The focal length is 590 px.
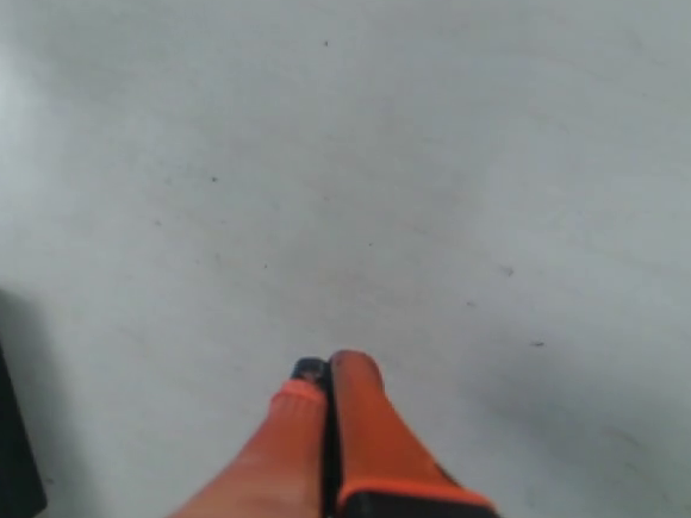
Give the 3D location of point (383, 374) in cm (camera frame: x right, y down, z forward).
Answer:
(1.1, 3.5, 18.1)

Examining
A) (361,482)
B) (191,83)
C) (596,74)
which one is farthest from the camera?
(191,83)

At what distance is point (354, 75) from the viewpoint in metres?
0.175

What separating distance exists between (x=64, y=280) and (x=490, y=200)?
14.2 centimetres

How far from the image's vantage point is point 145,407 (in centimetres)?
19.7

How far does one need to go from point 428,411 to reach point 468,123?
0.086 meters

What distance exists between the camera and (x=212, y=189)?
18.6cm

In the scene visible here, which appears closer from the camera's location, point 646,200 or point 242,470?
point 242,470

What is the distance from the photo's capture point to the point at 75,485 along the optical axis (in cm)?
20.5

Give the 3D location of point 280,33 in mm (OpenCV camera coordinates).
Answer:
(-20, -69, 178)

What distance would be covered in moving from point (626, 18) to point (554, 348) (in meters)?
0.093

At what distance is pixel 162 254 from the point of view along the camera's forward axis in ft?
0.627

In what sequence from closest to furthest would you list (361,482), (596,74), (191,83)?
(361,482), (596,74), (191,83)

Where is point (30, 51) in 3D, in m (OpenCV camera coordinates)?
(-0.105, -0.069, 0.195)

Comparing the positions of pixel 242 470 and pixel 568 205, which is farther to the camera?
pixel 568 205

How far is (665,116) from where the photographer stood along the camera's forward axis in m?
0.160

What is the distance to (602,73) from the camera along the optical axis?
0.162 m

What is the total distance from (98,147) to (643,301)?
0.568 ft

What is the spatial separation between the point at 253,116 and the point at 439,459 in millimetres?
119

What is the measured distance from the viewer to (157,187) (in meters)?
0.190

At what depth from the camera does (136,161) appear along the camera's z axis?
19.0 centimetres

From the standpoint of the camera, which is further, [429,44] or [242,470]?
[429,44]

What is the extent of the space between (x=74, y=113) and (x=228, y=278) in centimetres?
7.5
